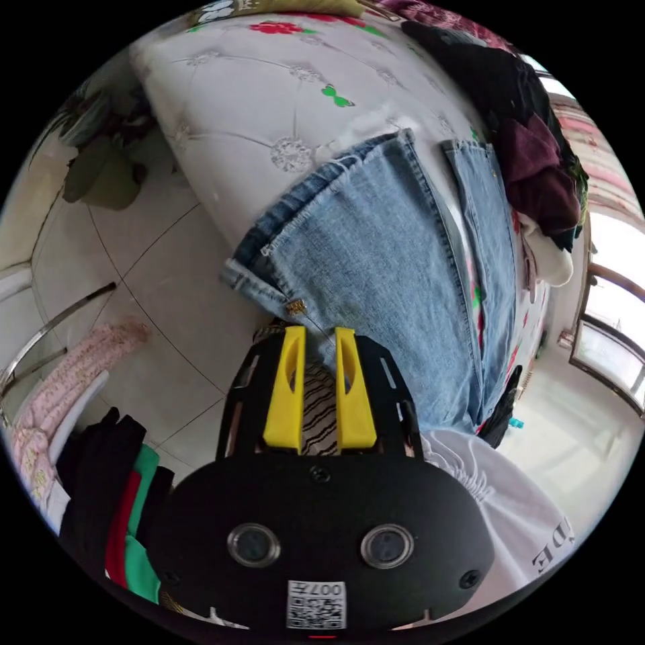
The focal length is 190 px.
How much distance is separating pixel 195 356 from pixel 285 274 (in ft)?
3.149

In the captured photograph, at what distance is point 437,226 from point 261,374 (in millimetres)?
226

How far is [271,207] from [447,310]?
0.779 ft

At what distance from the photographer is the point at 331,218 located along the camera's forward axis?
12.8cm

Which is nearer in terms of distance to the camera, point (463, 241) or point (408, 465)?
point (408, 465)

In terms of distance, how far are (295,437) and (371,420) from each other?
0.030 meters

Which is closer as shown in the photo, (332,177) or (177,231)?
(332,177)

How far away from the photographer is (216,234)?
0.706 m

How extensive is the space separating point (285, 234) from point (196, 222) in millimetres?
873

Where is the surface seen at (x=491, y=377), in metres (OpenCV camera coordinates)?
(0.441, 0.137, 0.371)

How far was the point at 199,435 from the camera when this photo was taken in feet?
3.088

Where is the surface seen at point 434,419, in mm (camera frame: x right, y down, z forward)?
(207, 177, 296)

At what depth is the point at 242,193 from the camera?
115 millimetres

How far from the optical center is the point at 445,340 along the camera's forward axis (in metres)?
0.238

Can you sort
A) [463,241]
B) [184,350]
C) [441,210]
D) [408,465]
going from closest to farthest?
[408,465] < [441,210] < [463,241] < [184,350]

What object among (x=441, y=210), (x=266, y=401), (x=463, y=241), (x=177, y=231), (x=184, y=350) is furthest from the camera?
(x=184, y=350)

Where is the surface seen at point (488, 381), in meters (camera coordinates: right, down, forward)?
(0.431, 0.145, 0.371)

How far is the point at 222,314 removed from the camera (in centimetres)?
82.1

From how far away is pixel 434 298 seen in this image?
0.661 ft

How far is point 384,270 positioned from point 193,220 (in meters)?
0.920

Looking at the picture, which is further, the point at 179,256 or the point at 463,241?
the point at 179,256

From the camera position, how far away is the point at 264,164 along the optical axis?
105 mm

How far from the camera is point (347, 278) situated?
0.147 metres
